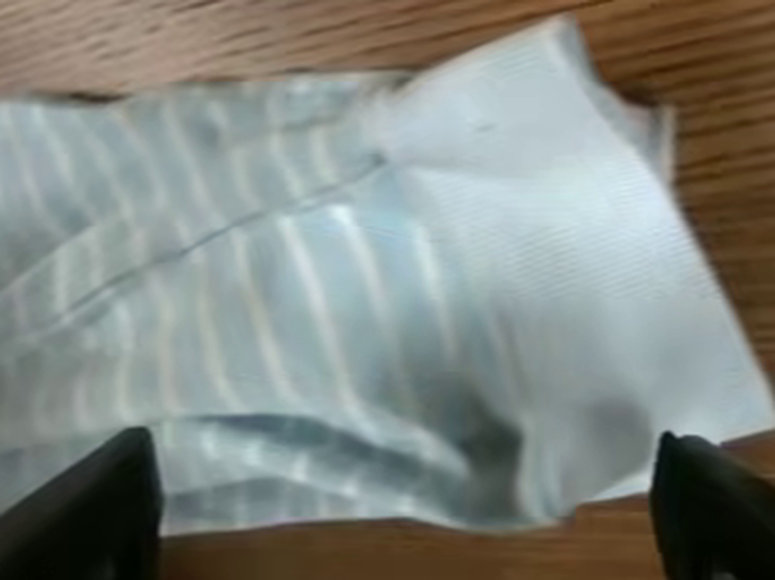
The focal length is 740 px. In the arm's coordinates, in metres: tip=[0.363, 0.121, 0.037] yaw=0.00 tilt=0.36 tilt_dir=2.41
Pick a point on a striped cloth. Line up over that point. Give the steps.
Striped cloth: at (347, 275)
Spot straight below the gripper: (485, 348)
Offset right in the picture ≈ -0.027 m
Offset up in the picture ≈ 0.011 m
Picture right, in the arm's axes = (cos(yaw), sin(yaw)) = (cos(0.00), sin(0.00)) = (1.000, 0.000)
Picture up, in the arm's axes = (-sin(yaw), cos(yaw)) = (0.000, 1.000)
Move = offset right × picture right + offset up × picture up = -0.027 × (1.000, 0.000) + 0.011 × (0.000, 1.000) = (-0.027, 0.011) m
New position = tip + move = (0.363, 0.121) + (-0.027, 0.011) = (0.336, 0.132) m
Distance to move = √((-0.027)² + 0.011²) = 0.029 m
Lined up before the move (within 0.02 m)? 0.029 ≥ 0.02, so no
